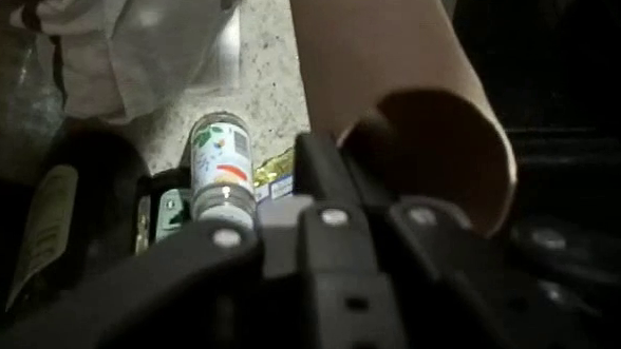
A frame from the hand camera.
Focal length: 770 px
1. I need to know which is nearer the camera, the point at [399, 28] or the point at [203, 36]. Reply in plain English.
From the camera's viewpoint, the closer of the point at [399, 28] and the point at [203, 36] is the point at [399, 28].
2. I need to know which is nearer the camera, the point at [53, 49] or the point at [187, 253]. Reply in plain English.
From the camera's viewpoint, the closer of the point at [53, 49] and the point at [187, 253] is the point at [187, 253].
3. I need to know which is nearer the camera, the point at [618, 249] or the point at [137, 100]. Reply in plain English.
From the camera's viewpoint, the closer of the point at [618, 249] and the point at [137, 100] is the point at [618, 249].
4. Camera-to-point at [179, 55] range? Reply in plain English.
The point at [179, 55] lies at roughly 49.1 cm from the camera.
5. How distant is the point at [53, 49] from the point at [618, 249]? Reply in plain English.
A straight line from the point at [618, 249] to the point at [53, 49] would be 43.3 cm long.
